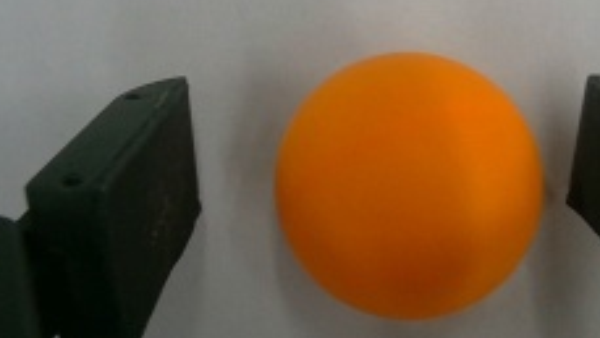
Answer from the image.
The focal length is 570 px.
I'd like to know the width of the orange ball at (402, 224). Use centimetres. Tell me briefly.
Approximately 3.9 centimeters.

